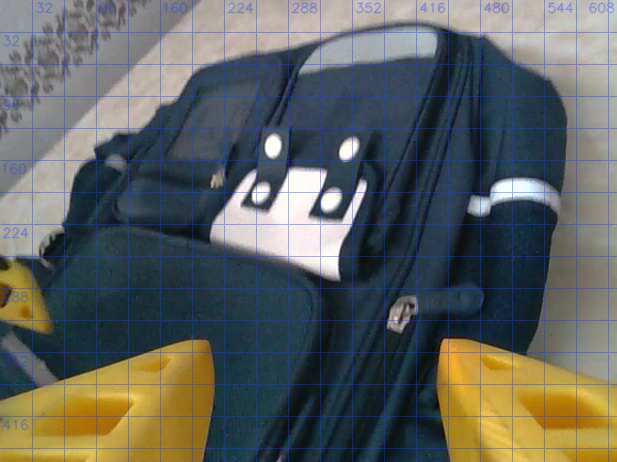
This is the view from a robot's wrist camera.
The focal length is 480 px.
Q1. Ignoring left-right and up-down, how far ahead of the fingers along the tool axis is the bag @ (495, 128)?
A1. Moving straight along its axis, the tool tip reaches the level of the bag @ (495, 128) after 18.2 cm.

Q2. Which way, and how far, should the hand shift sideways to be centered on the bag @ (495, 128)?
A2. The lateral shift required before the jaws line up with the bag @ (495, 128) is 9.5 cm to the right.

